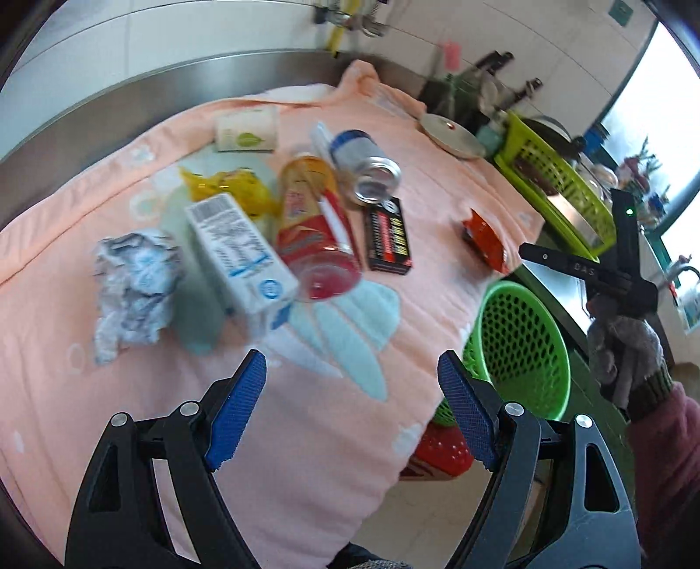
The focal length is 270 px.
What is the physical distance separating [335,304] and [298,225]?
0.084 m

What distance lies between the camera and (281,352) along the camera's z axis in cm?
21.2

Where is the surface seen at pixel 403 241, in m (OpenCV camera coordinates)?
(0.058, -0.046, 0.298)

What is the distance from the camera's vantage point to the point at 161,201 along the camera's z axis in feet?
0.800

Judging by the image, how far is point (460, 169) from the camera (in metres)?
0.505

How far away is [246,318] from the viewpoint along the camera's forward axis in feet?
0.540

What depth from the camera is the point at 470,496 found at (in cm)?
81.6

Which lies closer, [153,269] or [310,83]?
[153,269]

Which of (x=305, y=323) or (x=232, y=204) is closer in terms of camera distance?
(x=232, y=204)

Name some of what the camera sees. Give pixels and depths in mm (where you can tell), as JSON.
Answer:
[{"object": "green basket", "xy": [525, 342], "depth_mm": 469}, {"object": "white carton", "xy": [239, 258], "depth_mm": 173}, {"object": "paper cup", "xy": [247, 129], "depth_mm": 290}, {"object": "yellow wrapper", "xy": [228, 188]}, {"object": "crumpled paper", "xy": [131, 285], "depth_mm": 142}, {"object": "silver can", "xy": [368, 169], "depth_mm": 262}]

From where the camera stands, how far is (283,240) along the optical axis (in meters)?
0.204

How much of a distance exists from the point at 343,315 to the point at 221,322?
11.0 centimetres

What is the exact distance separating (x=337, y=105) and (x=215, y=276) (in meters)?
0.503

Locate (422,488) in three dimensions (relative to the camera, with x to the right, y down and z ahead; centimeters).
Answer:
(27.7, 80.2, 80.3)

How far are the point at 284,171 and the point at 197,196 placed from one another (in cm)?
9.4

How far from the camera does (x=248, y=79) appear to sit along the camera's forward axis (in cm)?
34.8

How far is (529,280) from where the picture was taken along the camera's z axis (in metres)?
0.432

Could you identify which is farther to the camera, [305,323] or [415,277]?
[415,277]
